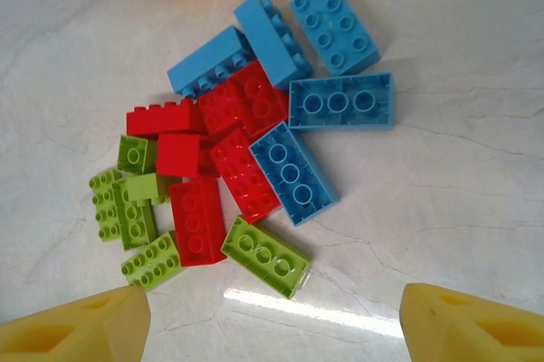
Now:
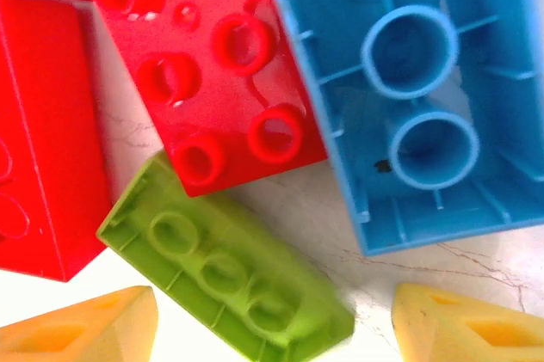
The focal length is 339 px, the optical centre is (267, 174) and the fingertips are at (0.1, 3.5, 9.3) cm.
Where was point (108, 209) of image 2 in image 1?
[224, 238]
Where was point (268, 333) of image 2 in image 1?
[283, 277]
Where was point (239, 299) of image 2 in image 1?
[270, 265]
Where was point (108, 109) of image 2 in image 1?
[224, 209]
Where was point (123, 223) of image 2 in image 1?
[229, 244]
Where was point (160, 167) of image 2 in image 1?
[238, 219]
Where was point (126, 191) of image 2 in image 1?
[229, 231]
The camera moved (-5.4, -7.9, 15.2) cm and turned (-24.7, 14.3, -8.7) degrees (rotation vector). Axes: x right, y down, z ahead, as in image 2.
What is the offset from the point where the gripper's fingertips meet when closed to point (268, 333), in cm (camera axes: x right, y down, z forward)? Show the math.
Match in image 1: (283, 277)
Lens distortion: small
Without the rotation = (283, 277) rotated by (24.7, -14.3, 8.7) degrees = (193, 123)
Disparity in y = 123 - 333 = -210 px
Pixels from centre = 123 - 174 = -51 px
Depth = (focal length * move down - pixels from centre * move ahead) / disparity = (339 * (-7.9) - (-51) * 15.2) / (-210) = (-2678.1 - (-775.2)) / (-210) = -1902.9 / (-210) = 9.1 cm
Right of the camera = (x - centre x) * depth / focal length = (268 - 267) * 9.1 / 339 = 0.0 cm
Down from the camera = (y - centre y) * depth / focal length = (333 - 174) * 9.1 / 339 = 4.3 cm
From the fingertips = (right, down, depth) - fingertips = (0.0, 4.3, 9.1) - (0.1, 3.5, 9.3) = (-0.1, 0.8, -0.2) cm
Would closing now pinch that exact spot? yes
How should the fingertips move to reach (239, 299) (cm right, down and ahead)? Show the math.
Match in image 1: (270, 265)
Lens distortion: small
Without the rotation = (270, 265) rotated by (24.7, -14.3, 8.7) degrees = (181, 109)
Disparity in y = 109 - 299 = -190 px
Pixels from centre = 109 - 174 = -65 px
Depth = (focal length * move down - pixels from centre * move ahead) / disparity = (339 * (-7.9) - (-65) * 15.2) / (-190) = (-2678.1 - (-988)) / (-190) = -1690.1 / (-190) = 8.9 cm
Right of the camera = (x - centre x) * depth / focal length = (239 - 267) * 8.9 / 339 = -0.7 cm
Down from the camera = (y - centre y) * depth / focal length = (299 - 174) * 8.9 / 339 = 3.3 cm
From the fingertips = (right, down, depth) - fingertips = (-0.7, 3.3, 8.9) - (0.1, 3.5, 9.3) = (-0.8, -0.2, -0.4) cm
Would closing now pinch that exact spot? yes
